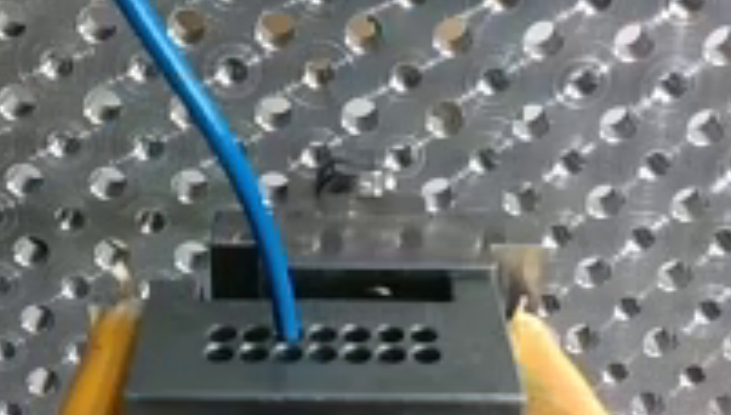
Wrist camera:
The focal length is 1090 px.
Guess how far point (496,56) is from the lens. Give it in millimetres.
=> 251 mm
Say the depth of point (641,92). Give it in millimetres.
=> 257 mm
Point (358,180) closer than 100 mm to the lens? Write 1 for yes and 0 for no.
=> 0
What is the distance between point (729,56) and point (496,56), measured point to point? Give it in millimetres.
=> 52 mm
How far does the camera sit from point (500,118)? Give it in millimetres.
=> 258 mm
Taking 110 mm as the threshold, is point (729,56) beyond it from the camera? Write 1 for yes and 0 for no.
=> 1
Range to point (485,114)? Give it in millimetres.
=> 258 mm
